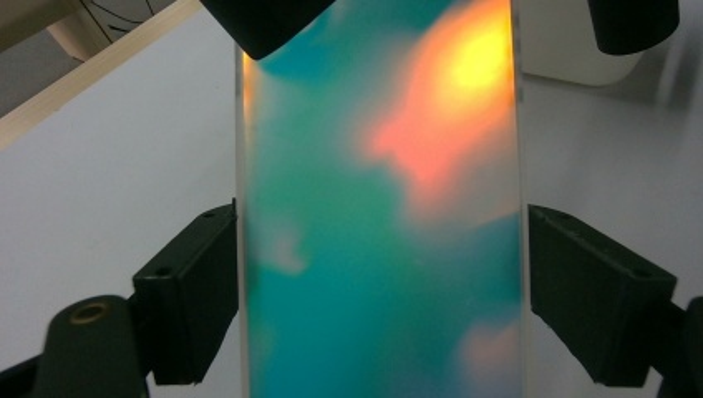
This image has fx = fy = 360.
**Please tell me the depth of point column 277, row 48 as seen from the camera.**
8.1 centimetres

**How far is point column 546, row 110 to point column 302, row 93?**
21.2 centimetres

**Not the pixel distance, the real one: how far is the case @ column 373, row 249 from point column 654, row 249? Not visible? Then just say "n/a".**
17.0 centimetres

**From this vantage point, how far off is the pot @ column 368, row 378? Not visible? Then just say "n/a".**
n/a

